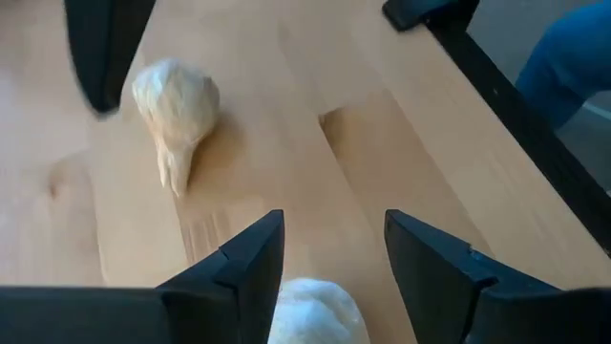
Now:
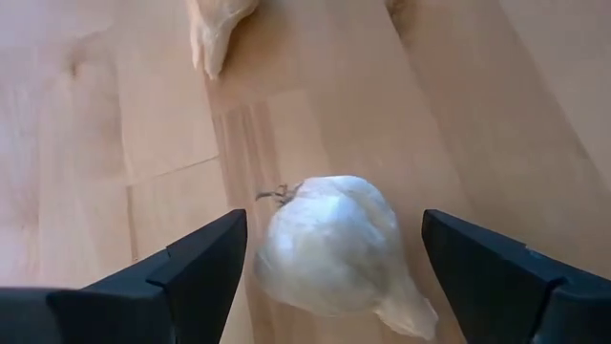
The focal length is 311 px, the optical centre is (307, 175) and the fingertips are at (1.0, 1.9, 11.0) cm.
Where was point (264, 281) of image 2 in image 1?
out of view
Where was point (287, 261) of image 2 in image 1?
out of view
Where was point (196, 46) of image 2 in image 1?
[163, 169]
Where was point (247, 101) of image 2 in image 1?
[210, 211]
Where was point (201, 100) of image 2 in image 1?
[170, 215]
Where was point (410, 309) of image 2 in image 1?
out of view
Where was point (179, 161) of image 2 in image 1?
[152, 271]
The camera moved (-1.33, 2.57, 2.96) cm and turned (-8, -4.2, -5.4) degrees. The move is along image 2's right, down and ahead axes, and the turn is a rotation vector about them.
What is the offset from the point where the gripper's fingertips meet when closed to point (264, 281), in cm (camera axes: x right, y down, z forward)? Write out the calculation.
In image 1: out of view, so can't triangulate
Depth: about 9.7 cm
Right of the camera = (x - centre x) * depth / focal length = (264 - 307) * 9.7 / 311 = -1.3 cm
Down from the camera = (y - centre y) * depth / focal length = (281 - 175) * 9.7 / 311 = 3.3 cm
From the fingertips = (right, down, depth) - fingertips = (-1.3, 3.3, 9.7) - (1.0, 1.9, 11.0) = (-2.3, 1.4, -1.3) cm
Would closing now pinch that exact spot? maybe
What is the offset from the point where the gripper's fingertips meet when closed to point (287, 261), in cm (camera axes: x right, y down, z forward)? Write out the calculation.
In image 1: out of view, so can't triangulate
Depth: about 9.1 cm
Right of the camera = (x - centre x) * depth / focal length = (287 - 307) * 9.1 / 311 = -0.6 cm
Down from the camera = (y - centre y) * depth / focal length = (261 - 175) * 9.1 / 311 = 2.5 cm
From the fingertips = (right, down, depth) - fingertips = (-0.6, 2.5, 9.1) - (1.0, 1.9, 11.0) = (-1.6, 0.6, -1.9) cm
Would closing now pinch that exact spot? yes
